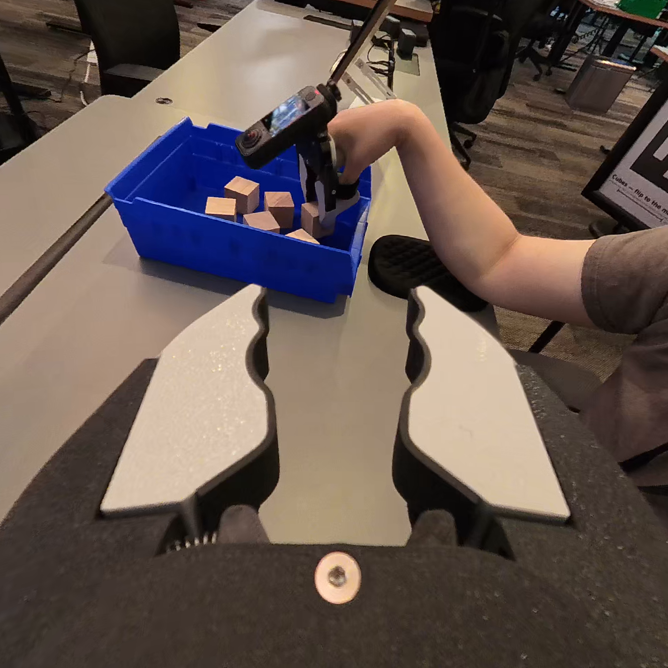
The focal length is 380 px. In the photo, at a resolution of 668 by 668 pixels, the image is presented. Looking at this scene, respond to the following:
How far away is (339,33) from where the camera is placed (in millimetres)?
1389

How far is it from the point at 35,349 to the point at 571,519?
479mm

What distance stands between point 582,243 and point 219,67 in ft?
3.427

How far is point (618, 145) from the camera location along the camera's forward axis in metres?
0.707

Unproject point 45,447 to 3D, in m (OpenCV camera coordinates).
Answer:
(-0.251, 0.095, 0.343)

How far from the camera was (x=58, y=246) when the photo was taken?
48.2 cm

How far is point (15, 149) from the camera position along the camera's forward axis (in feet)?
5.344

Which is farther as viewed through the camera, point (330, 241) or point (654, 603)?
point (330, 241)

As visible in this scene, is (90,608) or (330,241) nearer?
(90,608)

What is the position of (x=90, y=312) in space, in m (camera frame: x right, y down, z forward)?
(-0.274, -0.029, 0.433)

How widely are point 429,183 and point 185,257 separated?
32.4 centimetres

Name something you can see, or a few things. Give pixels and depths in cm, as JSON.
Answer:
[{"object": "grey table", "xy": [38, 252], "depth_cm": 47.2}, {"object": "blue plastic bin", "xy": [232, 252], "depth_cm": 45.2}]

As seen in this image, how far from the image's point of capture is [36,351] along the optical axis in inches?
15.51

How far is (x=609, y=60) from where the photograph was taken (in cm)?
318.1

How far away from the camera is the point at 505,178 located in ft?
7.691

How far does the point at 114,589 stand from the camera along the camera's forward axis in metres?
0.051
